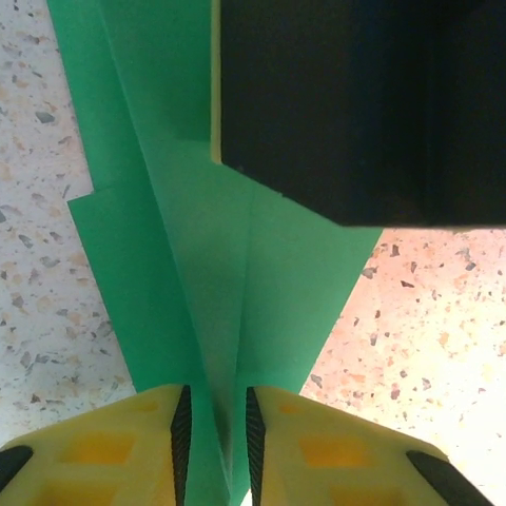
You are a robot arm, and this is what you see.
How should I move — left/right, up/down — so the gripper aims at the green sheet seen at column 227, row 281? Measure in mm.
Answer: 2 millimeters right / 19 millimeters up
How far must you still advance to be level with the green sheet seen at column 227, row 281? Measure in mm.
Answer: about 21 millimeters
